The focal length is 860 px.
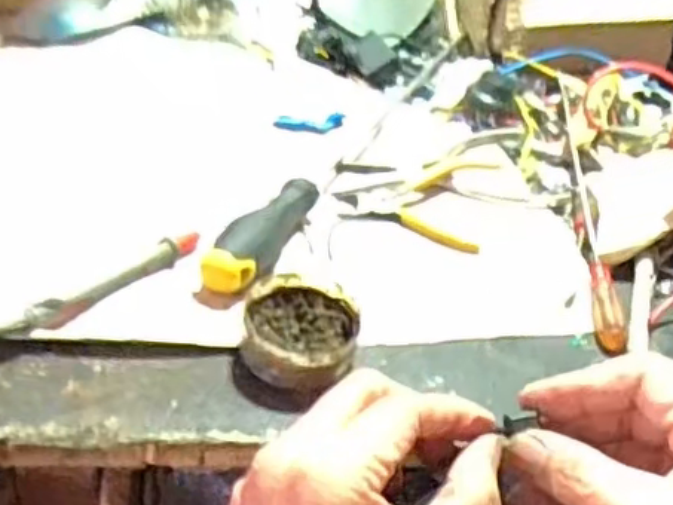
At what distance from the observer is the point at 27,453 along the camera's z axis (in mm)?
351

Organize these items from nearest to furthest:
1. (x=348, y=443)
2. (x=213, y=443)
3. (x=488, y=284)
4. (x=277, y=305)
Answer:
(x=348, y=443) < (x=213, y=443) < (x=277, y=305) < (x=488, y=284)

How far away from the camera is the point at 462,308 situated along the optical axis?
0.452 metres

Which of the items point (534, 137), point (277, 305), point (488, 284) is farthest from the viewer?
point (534, 137)

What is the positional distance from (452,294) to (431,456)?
0.131 m

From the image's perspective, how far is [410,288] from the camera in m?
0.456

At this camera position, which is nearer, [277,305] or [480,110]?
[277,305]

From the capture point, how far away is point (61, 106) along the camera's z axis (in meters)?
0.569

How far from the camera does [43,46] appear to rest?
63.8 centimetres

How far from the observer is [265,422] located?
0.371m

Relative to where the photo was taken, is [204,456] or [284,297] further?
[284,297]

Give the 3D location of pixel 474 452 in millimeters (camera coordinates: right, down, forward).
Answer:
(52, 75, 322)

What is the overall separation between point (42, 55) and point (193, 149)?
0.159m

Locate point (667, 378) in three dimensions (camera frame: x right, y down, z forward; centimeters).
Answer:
(12.0, 4.6, 30.8)

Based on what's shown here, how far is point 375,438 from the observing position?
302 mm

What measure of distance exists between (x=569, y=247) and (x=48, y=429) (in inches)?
11.79

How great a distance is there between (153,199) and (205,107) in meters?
0.101

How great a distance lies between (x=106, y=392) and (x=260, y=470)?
0.347 feet

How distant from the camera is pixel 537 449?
0.323m

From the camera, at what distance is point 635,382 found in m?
0.315

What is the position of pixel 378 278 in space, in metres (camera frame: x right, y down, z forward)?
(0.022, 0.014, 0.457)

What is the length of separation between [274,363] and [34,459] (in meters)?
0.105

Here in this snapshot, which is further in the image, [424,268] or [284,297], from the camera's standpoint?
[424,268]
